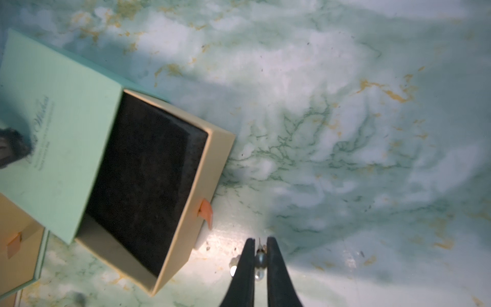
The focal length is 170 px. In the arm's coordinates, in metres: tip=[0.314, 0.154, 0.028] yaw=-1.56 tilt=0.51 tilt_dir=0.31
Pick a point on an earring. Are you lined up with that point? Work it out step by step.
Earring: at (260, 259)
Spot straight below the gripper: (259, 235)
Error right in the picture ~ 0.004 m
Error up in the picture ~ 0.004 m
Picture right, in the arm's axes = (cos(yaw), sin(yaw)) = (cos(-1.56), sin(-1.56)) = (0.011, -1.000)
Picture up, in the arm's axes = (-sin(yaw), cos(yaw)) = (1.000, 0.011)
Move = error right * picture right + error up * picture up = 0.004 * (0.011, -1.000) + 0.004 * (1.000, 0.011) = (0.004, -0.004) m
Target = tip + move = (0.314, 0.154) + (0.004, -0.004) = (0.318, 0.150) m
Distance to move = sqrt(0.004**2 + (-0.004)**2) = 0.006 m
Lined up (within 0.02 m)? 0.006 < 0.02, so yes
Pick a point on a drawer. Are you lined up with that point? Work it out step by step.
Drawer: at (212, 159)
Spot straight below the gripper: (259, 235)
Error right in the picture ~ -0.022 m
Error up in the picture ~ 0.046 m
Picture right, in the arm's axes = (cos(yaw), sin(yaw)) = (cos(-1.56), sin(-1.56)) = (0.011, -1.000)
Picture up, in the arm's axes = (-sin(yaw), cos(yaw)) = (1.000, 0.011)
Move = error right * picture right + error up * picture up = -0.022 * (0.011, -1.000) + 0.046 * (1.000, 0.011) = (0.046, 0.023) m
Target = tip + move = (0.314, 0.154) + (0.046, 0.023) = (0.360, 0.177) m
Distance to move = sqrt(0.046**2 + 0.023**2) = 0.051 m
Lined up (within 0.02 m)? 0.051 >= 0.02, so no
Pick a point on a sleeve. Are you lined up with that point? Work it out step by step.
Sleeve: at (60, 127)
Spot straight below the gripper: (259, 235)
Error right in the picture ~ -0.109 m
Error up in the picture ~ 0.063 m
Picture right, in the arm's axes = (cos(yaw), sin(yaw)) = (cos(-1.56), sin(-1.56)) = (0.011, -1.000)
Picture up, in the arm's axes = (-sin(yaw), cos(yaw)) = (1.000, 0.011)
Move = error right * picture right + error up * picture up = -0.109 * (0.011, -1.000) + 0.063 * (1.000, 0.011) = (0.062, 0.110) m
Target = tip + move = (0.314, 0.154) + (0.062, 0.110) = (0.376, 0.264) m
Distance to move = sqrt(0.062**2 + 0.110**2) = 0.126 m
Lined up (within 0.02 m)? 0.126 >= 0.02, so no
